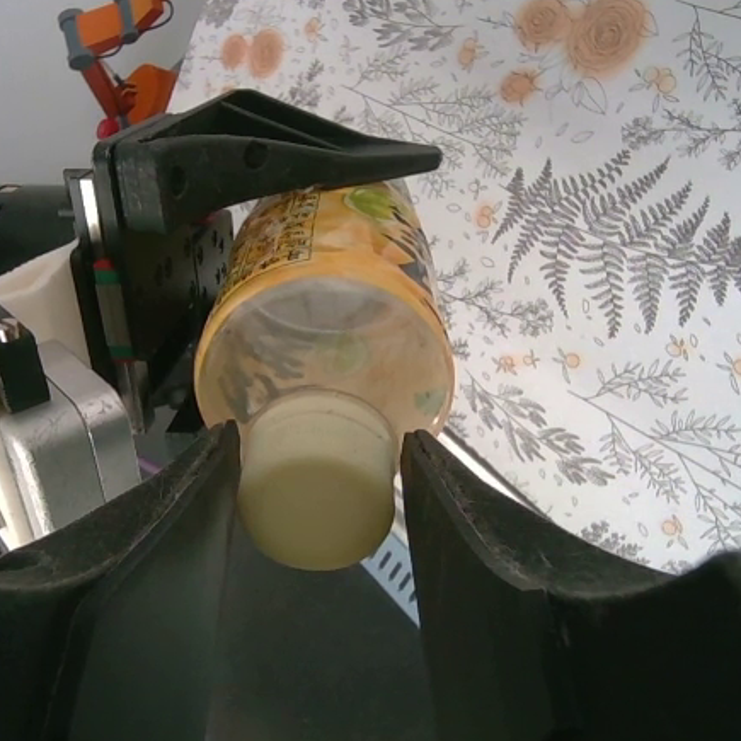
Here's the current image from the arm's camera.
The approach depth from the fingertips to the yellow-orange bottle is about 2.0 cm.
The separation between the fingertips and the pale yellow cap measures 2.1 cm.
